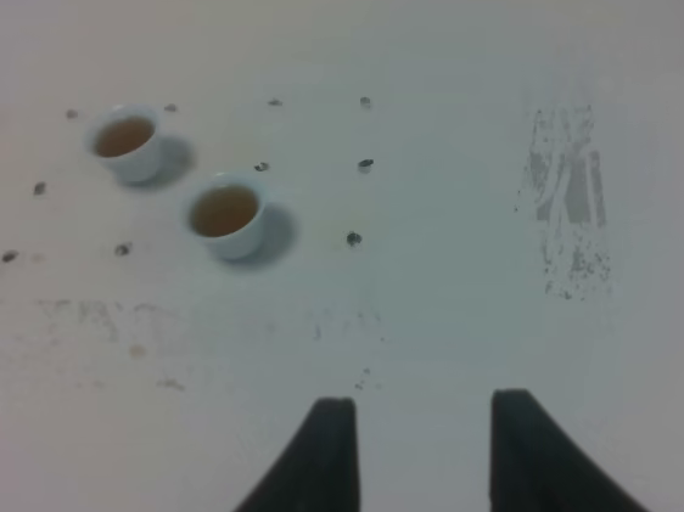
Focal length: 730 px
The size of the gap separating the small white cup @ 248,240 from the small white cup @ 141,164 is 2.9 in.
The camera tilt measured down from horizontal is 50 deg.
